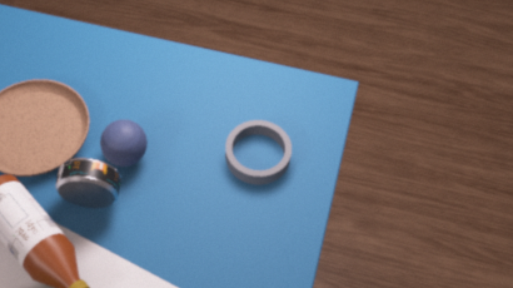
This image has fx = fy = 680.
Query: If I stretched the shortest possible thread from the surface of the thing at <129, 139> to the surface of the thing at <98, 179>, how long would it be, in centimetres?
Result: 2.4
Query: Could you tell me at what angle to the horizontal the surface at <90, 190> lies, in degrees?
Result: 90
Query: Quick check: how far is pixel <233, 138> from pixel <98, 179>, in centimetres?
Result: 21.0
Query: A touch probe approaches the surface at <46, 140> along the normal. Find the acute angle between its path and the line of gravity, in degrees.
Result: 0
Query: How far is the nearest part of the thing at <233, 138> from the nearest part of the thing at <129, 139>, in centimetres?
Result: 11.2
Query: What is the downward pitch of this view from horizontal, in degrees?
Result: 58
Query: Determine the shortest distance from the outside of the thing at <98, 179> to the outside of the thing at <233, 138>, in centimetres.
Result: 15.2
